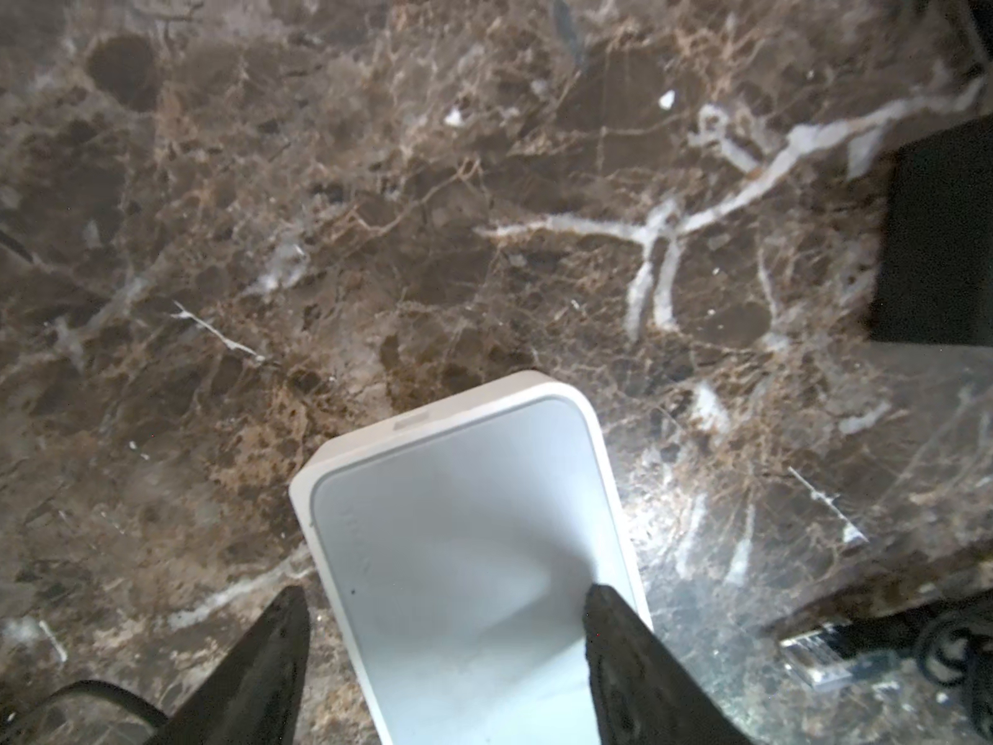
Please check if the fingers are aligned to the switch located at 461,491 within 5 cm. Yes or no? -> yes
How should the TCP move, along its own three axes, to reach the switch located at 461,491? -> 0.5 cm right / 2.4 cm up / 1.0 cm forward
